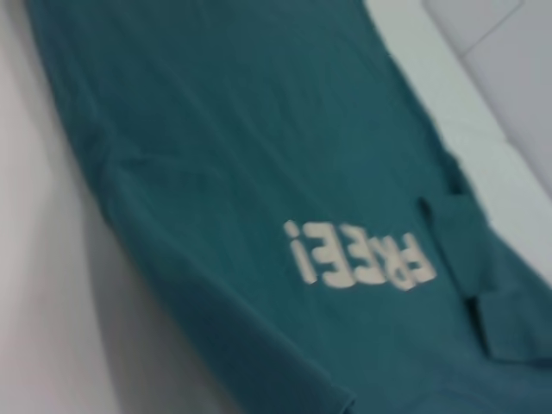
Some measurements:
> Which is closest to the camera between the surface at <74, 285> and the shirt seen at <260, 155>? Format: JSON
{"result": "surface at <74, 285>"}
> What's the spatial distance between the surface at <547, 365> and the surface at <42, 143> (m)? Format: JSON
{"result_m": 0.460}
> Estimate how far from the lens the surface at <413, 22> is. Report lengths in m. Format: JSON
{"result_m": 0.913}
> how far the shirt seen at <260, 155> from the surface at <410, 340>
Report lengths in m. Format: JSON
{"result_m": 0.174}
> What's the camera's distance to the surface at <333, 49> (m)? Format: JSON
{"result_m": 0.606}
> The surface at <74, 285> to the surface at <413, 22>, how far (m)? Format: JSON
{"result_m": 0.828}
